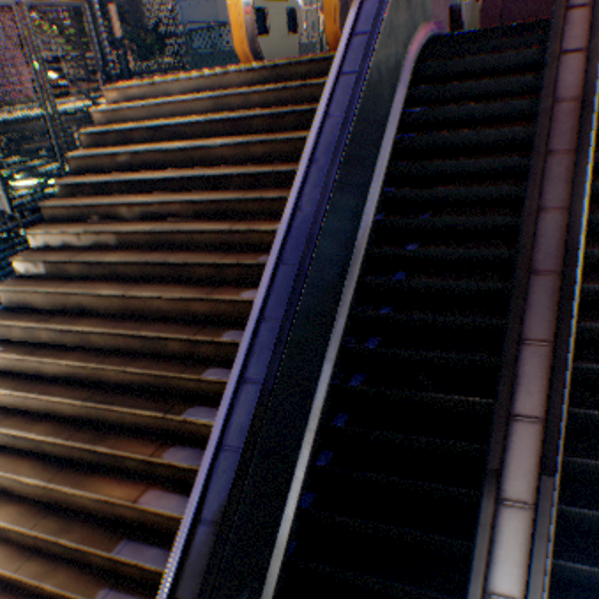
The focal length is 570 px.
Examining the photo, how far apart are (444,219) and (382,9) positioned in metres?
2.17

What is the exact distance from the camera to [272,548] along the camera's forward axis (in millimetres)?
4284

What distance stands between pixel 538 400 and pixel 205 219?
4.31 meters

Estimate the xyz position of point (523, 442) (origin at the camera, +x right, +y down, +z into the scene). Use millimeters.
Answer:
(1404, 920, 3490)

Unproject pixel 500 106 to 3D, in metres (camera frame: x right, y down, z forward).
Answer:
(2.12, -1.96, 6.52)

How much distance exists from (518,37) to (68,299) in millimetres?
5936

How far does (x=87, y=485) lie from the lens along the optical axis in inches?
198

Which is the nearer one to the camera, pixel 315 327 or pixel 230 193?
pixel 315 327

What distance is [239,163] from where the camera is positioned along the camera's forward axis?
712cm

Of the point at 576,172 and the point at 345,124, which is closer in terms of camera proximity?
the point at 576,172

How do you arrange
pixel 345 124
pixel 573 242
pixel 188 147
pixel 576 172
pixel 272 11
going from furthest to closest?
pixel 272 11 → pixel 188 147 → pixel 345 124 → pixel 576 172 → pixel 573 242

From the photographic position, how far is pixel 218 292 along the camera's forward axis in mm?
5807

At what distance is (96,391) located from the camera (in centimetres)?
574

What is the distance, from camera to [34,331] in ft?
21.2

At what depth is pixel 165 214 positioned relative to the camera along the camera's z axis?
6.94 metres

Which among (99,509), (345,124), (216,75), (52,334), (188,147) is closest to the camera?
(99,509)

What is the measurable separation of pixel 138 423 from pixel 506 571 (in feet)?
11.9

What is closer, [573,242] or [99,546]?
[573,242]

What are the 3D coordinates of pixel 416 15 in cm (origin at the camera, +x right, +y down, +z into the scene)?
(136, -327, 745)

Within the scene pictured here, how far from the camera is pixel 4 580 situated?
492 centimetres

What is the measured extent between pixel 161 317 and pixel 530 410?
3934mm

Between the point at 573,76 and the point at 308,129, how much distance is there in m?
2.90

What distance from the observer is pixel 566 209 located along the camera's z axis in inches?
172
